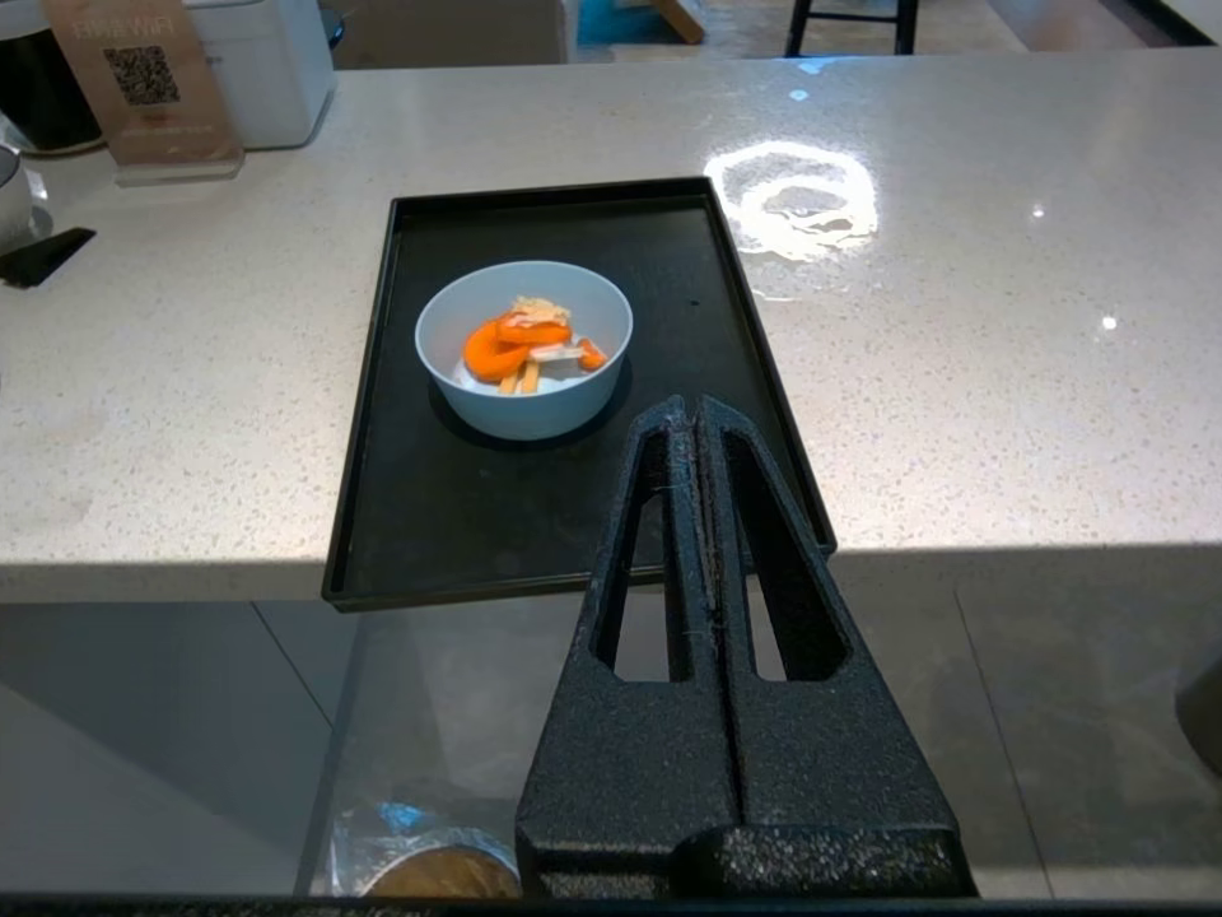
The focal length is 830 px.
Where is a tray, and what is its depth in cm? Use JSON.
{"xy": [441, 508], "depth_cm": 43.9}
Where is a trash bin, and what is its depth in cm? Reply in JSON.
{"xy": [423, 855], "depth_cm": 84.7}
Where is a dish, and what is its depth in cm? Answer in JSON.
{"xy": [525, 348], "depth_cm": 48.7}
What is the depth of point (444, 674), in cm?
128.1
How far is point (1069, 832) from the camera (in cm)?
111.5
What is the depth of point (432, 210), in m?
0.630
